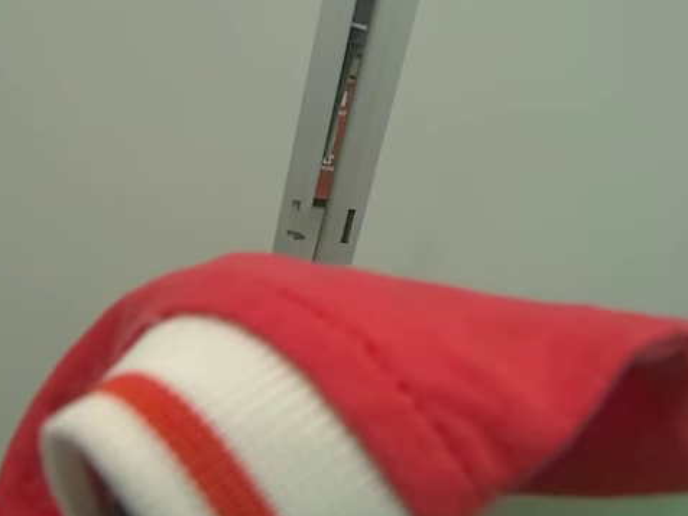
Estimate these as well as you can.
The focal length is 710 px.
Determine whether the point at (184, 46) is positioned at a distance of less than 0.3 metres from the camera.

nope

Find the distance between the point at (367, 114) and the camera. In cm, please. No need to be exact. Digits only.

68

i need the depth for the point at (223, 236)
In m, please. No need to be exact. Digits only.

0.66

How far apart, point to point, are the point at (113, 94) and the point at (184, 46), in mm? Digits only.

73

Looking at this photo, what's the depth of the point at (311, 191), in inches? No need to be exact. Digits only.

27

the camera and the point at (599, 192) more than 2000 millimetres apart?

nope

